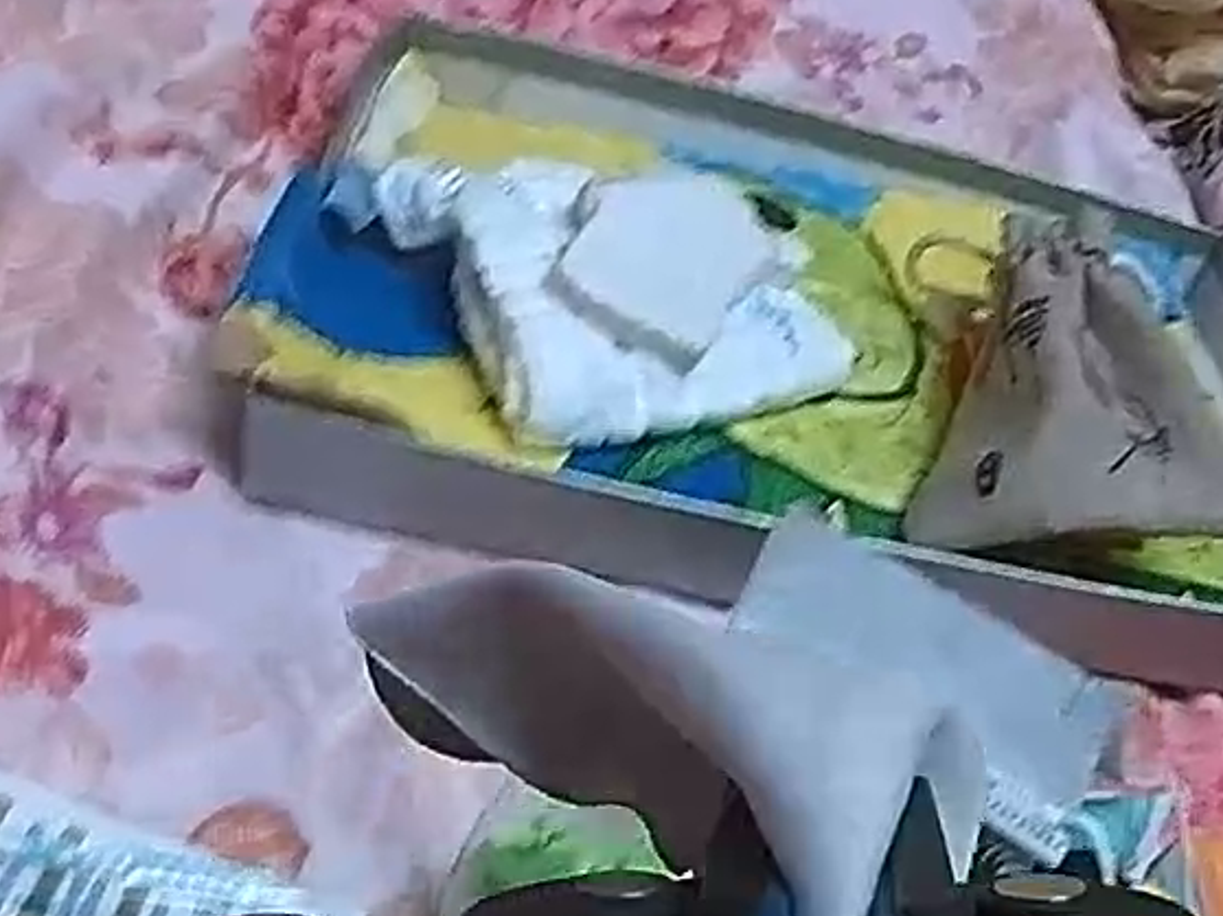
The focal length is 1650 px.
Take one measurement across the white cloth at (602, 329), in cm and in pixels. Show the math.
True size ≈ 15.6 cm
Opposite edges: (337, 179), (750, 413)
Size in the image = √((750 - 337)² + (413 - 179)²) = 475 px
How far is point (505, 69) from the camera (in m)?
0.625
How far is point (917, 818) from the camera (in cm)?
13.4
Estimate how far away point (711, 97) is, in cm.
64.4
